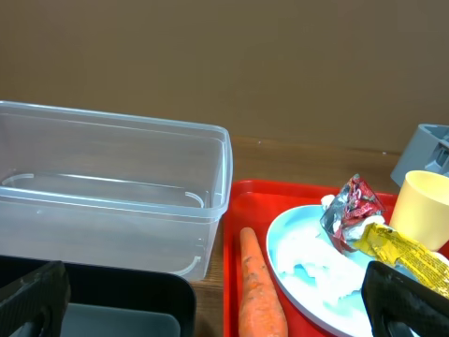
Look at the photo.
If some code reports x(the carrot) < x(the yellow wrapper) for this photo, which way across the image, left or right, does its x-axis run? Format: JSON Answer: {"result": "right"}
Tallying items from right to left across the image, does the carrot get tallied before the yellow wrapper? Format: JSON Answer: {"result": "no"}
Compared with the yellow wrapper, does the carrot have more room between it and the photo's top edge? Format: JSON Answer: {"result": "yes"}
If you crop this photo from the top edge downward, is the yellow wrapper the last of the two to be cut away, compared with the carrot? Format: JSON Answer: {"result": "no"}
